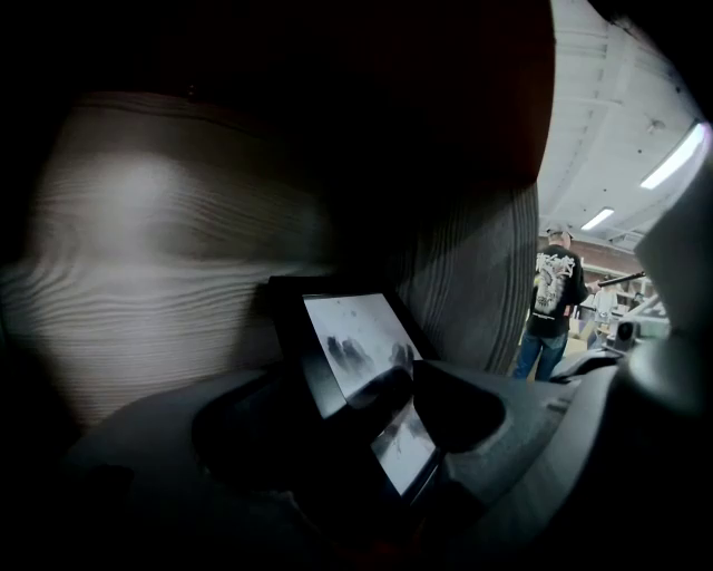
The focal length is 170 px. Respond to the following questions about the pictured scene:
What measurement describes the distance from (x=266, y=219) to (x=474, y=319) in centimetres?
15.7

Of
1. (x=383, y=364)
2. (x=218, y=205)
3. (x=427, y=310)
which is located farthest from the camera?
(x=427, y=310)

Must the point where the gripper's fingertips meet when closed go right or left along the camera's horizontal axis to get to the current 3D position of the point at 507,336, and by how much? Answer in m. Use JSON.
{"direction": "right", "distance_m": 0.101}

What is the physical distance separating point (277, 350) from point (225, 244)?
0.246 ft

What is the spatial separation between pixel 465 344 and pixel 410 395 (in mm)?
58

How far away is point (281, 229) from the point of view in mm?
95

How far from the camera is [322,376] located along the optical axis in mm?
93

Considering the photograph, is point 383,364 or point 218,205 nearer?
point 218,205

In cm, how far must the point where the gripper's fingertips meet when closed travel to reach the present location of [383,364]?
1.3

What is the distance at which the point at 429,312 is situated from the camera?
137 millimetres

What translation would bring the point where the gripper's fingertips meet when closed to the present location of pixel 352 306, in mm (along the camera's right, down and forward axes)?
(-11, -37, 13)

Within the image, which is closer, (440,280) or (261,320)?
(261,320)

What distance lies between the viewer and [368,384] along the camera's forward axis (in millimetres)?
102

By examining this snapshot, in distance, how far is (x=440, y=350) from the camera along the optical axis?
12.9cm

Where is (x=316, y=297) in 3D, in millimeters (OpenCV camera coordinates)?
(-24, 8, 99)

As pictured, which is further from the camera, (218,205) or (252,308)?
(252,308)

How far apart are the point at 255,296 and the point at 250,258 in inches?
0.87

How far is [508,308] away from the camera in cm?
9.5

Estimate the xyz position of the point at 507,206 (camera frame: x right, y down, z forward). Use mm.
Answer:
(109, -55, 91)

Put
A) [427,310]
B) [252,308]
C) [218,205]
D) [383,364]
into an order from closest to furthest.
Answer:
[218,205], [252,308], [383,364], [427,310]

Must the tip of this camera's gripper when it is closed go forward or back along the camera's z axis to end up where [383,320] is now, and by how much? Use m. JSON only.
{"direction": "forward", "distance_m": 0.022}

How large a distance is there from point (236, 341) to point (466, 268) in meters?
0.16

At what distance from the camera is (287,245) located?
10.1 cm

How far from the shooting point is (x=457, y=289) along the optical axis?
0.12 meters

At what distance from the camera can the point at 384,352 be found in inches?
4.64

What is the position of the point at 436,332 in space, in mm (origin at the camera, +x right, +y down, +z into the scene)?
(67, 42, 132)

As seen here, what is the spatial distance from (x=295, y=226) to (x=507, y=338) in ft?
0.55
